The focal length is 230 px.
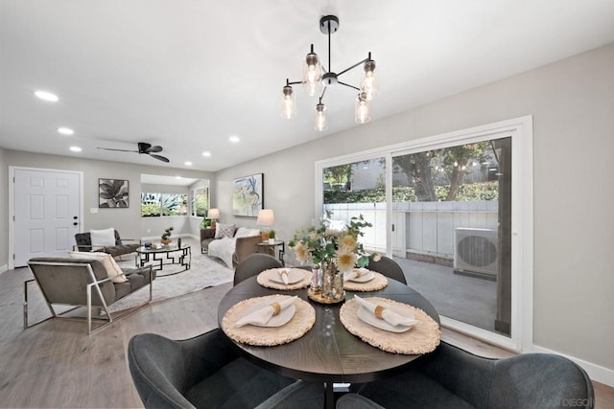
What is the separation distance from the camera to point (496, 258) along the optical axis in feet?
7.20

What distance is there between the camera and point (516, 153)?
78.8 inches

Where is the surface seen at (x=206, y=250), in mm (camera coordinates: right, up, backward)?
(-2548, -1170, -5766)

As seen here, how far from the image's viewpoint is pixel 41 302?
9.81 ft

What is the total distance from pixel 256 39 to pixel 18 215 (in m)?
6.27

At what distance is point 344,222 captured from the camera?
11.7ft

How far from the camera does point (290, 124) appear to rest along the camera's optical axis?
3207 millimetres

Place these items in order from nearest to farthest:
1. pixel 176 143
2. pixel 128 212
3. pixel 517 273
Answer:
pixel 517 273 → pixel 176 143 → pixel 128 212

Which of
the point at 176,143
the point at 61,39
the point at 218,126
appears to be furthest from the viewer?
the point at 176,143

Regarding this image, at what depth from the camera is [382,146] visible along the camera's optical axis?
9.73ft

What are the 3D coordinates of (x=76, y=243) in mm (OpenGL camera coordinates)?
(-4866, -830, -4785)

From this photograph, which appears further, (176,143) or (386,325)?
(176,143)

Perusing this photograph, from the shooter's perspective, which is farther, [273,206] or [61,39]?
[273,206]

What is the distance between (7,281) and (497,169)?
281 inches

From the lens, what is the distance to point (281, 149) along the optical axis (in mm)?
4629

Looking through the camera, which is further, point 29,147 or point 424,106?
point 29,147

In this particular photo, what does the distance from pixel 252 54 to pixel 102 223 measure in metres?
6.18

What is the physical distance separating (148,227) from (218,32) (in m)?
9.17

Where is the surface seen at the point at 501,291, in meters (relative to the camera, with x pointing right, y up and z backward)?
(1.84, -0.83, -2.15)

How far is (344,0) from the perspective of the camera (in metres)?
1.25

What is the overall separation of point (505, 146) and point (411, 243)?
1362 mm

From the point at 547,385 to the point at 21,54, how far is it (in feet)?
11.4

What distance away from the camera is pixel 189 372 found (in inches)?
39.7
